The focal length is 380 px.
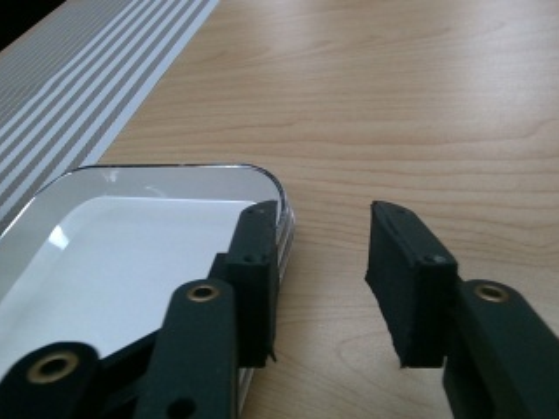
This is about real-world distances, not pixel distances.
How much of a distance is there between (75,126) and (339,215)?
0.247 meters

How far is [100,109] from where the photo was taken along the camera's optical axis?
32.2 centimetres

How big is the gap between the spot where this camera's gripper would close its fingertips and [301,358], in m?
0.060

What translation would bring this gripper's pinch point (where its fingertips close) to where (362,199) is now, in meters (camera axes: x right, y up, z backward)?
(0.027, 0.011, -0.070)

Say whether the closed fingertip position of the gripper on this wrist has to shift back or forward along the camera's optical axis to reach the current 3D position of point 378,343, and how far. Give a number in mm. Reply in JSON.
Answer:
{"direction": "forward", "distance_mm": 27}

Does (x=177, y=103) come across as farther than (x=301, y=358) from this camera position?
Yes

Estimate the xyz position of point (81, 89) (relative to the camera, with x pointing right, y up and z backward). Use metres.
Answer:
(-0.184, 0.112, -0.358)

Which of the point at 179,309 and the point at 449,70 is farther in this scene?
the point at 449,70

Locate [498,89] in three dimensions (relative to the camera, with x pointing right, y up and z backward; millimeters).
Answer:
(120, 65, -202)

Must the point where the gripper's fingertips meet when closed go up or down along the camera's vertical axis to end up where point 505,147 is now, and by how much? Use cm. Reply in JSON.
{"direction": "up", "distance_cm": 3.6}

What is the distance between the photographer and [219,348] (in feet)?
0.185

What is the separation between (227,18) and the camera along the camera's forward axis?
1.204ft

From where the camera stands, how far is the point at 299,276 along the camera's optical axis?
0.167 meters

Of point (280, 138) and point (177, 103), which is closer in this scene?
point (280, 138)

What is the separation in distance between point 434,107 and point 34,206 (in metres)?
0.223

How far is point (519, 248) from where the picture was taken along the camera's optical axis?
0.145 m

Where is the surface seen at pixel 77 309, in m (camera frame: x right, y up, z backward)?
(-0.095, -0.048, -0.182)

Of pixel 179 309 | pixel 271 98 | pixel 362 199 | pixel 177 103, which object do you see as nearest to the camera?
pixel 179 309

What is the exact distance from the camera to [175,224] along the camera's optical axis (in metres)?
0.203

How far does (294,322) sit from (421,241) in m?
0.086

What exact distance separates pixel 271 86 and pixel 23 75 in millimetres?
326

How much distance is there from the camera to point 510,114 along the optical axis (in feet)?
0.618

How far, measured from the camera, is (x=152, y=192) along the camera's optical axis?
0.214 meters

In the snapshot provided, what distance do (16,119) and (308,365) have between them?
36.1 cm

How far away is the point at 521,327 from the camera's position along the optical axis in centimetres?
6.0

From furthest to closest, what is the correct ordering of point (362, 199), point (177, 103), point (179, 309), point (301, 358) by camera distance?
point (177, 103), point (362, 199), point (301, 358), point (179, 309)
